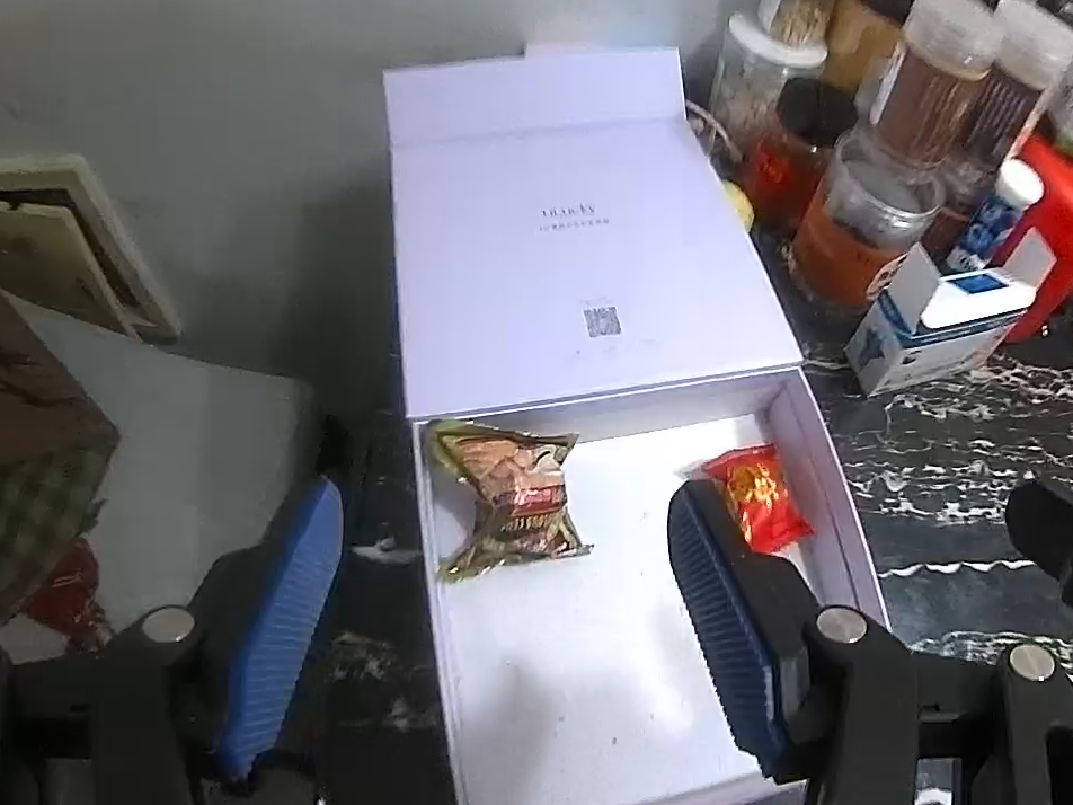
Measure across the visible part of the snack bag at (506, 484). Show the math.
True span: about 6.8 cm
Edges: (502, 430), (514, 563)
Span in the image = sqrt((514 - 502)^2 + (563 - 430)^2) = 134 px
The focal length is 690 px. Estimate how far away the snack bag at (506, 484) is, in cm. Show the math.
Distance = focal length * true span / span in the image = 690 * 6.8 / 134 = 35.0 cm
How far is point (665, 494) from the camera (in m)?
0.383
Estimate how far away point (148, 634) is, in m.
0.070
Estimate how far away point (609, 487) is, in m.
0.386
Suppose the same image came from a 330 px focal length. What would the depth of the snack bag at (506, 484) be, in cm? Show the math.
Distance = focal length * true span / span in the image = 330 * 6.8 / 134 = 16.7 cm
